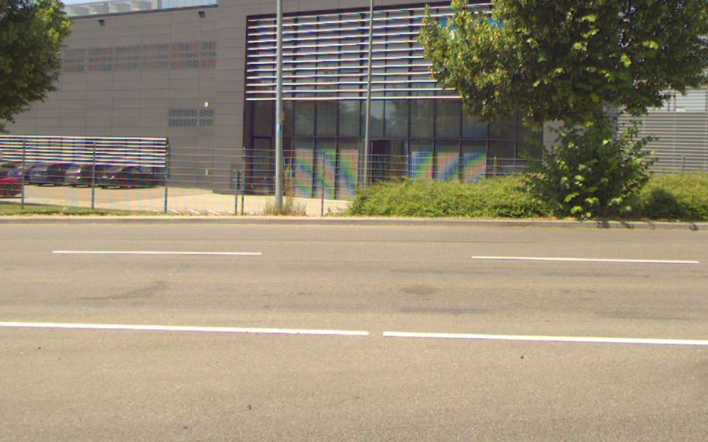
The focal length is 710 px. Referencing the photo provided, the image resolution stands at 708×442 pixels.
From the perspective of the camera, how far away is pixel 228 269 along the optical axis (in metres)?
8.65

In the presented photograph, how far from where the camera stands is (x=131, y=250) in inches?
384

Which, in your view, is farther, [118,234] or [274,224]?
[274,224]

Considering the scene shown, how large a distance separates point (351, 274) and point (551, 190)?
7299mm

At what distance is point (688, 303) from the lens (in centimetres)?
708

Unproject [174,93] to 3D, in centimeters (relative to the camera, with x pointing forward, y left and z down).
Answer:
(4695, 1209, -825)

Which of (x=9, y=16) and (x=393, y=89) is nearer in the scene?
(x=9, y=16)

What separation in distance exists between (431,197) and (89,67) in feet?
126

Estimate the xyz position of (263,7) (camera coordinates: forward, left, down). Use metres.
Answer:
(40.10, 5.23, -11.78)

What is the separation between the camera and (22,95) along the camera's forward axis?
18.5 metres

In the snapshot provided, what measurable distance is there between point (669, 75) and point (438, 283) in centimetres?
975

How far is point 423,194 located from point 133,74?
34626mm

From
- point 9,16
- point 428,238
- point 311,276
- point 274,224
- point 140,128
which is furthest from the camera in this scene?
point 140,128

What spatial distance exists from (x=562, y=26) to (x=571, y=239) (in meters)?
4.67

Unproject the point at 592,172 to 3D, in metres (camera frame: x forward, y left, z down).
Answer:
(14.12, -4.61, -0.92)

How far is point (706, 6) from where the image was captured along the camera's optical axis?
43.1 ft

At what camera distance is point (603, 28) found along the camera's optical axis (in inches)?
569

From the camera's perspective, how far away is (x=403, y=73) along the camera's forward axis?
36.8 metres

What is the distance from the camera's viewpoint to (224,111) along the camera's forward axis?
41.3 m

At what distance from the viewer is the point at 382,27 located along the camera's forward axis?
37211 millimetres

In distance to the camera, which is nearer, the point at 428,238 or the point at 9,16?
the point at 428,238

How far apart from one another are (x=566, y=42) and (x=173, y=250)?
9.75 meters

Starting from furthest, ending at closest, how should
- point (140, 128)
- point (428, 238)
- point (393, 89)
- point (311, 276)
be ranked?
1. point (140, 128)
2. point (393, 89)
3. point (428, 238)
4. point (311, 276)
